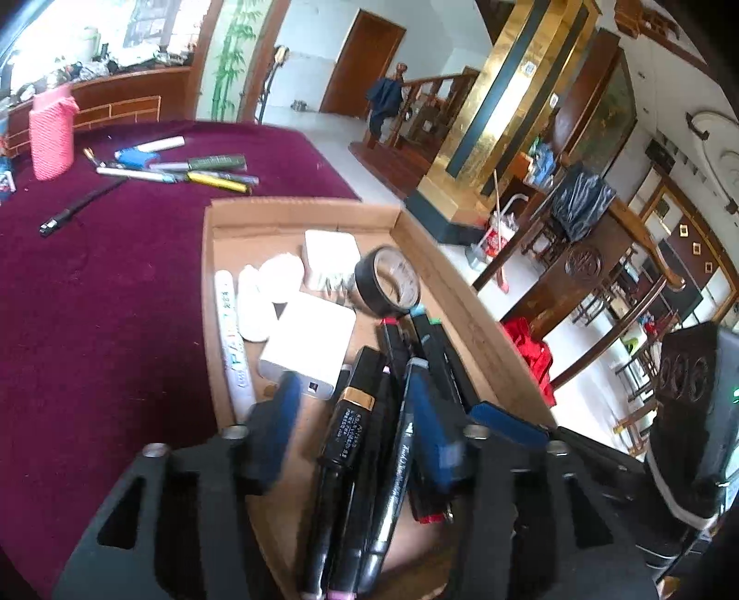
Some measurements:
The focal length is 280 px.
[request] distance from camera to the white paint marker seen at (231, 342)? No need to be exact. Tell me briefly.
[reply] Depth: 16cm.
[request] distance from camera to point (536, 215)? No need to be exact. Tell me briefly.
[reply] Depth: 60cm.
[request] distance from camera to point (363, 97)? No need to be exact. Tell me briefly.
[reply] Depth: 400cm.
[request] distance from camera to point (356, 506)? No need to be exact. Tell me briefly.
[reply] Depth: 11cm.
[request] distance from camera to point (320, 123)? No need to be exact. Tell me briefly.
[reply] Depth: 344cm.
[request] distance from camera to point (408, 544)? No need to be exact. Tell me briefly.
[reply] Depth: 12cm.
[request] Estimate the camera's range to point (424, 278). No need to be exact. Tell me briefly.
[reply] Roughly 28cm.
